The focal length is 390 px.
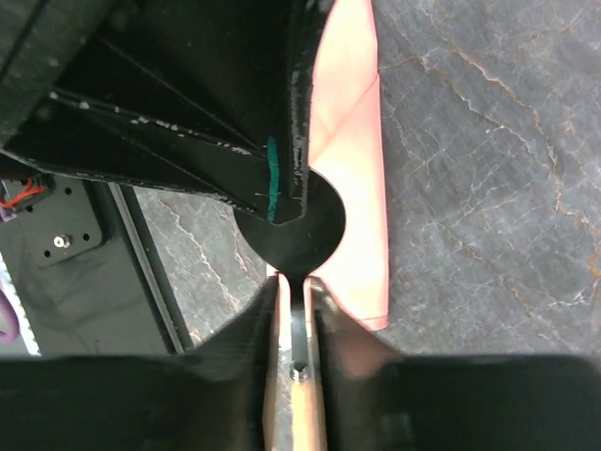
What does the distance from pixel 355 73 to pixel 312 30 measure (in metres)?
0.224

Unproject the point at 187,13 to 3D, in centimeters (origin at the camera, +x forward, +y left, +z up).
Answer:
(6.4, 1.9, 3.5)

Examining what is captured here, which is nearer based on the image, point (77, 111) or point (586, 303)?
point (77, 111)

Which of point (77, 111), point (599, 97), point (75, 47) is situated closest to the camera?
point (75, 47)

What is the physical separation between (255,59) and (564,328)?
29.2cm

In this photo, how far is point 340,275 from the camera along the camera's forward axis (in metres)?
0.269

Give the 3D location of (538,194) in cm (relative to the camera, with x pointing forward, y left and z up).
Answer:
(26.5, -16.2, 2.1)

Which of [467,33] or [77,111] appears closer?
[77,111]

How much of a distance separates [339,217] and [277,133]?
0.138ft

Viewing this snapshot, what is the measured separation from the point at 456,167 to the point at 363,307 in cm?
11.7

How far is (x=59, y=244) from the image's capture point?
318mm

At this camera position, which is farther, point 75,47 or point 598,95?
point 598,95

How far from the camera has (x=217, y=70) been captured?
0.244 ft

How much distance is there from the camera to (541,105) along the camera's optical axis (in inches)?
10.27

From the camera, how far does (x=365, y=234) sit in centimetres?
26.7

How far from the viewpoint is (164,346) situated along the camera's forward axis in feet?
1.055

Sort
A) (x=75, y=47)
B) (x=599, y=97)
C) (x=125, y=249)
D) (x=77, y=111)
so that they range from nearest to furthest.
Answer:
(x=75, y=47) < (x=77, y=111) < (x=599, y=97) < (x=125, y=249)

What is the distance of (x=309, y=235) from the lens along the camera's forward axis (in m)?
0.128

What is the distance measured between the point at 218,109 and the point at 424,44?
9.33 inches

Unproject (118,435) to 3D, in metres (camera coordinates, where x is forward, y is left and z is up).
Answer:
(0.030, 0.014, -0.017)

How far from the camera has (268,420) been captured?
88 millimetres

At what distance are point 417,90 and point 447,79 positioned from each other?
0.069 ft

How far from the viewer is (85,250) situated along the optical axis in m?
0.317
